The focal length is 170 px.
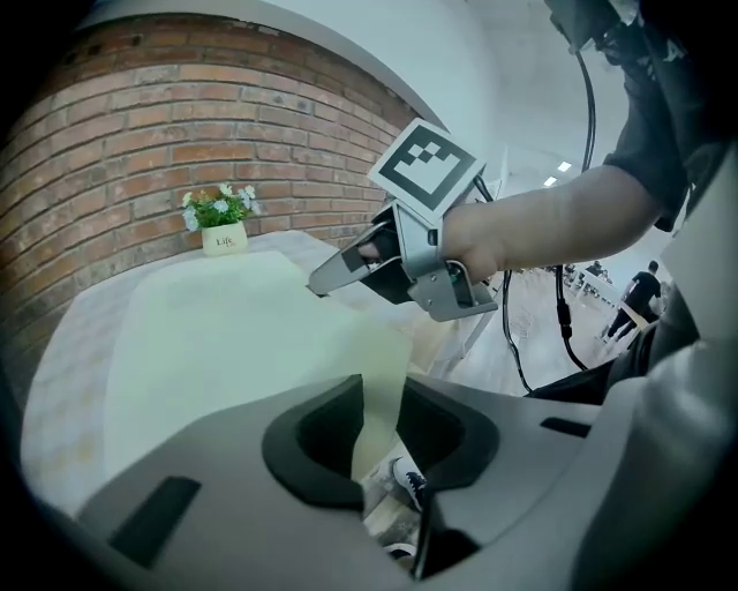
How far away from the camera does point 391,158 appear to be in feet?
0.344

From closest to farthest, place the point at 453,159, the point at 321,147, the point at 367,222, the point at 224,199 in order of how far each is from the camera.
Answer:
the point at 453,159 → the point at 224,199 → the point at 321,147 → the point at 367,222

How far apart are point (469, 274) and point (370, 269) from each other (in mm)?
86

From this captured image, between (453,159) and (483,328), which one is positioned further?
(483,328)

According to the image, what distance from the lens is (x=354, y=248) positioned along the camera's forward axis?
14.8 centimetres

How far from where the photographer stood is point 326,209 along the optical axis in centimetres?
67.9

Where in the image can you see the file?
(231, 335)

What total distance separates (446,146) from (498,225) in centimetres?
6.9

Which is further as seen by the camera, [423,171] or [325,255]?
[325,255]

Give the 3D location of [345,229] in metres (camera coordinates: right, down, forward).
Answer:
(-0.121, -0.304, 0.807)

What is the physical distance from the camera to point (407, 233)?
115 mm

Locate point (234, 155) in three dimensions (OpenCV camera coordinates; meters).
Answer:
(-0.383, -0.387, 0.339)

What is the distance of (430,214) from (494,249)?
64mm

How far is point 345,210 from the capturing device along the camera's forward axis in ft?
2.484

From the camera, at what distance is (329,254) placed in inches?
18.50

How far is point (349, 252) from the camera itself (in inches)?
5.92

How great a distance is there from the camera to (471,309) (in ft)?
0.446

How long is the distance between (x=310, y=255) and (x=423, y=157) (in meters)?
0.399
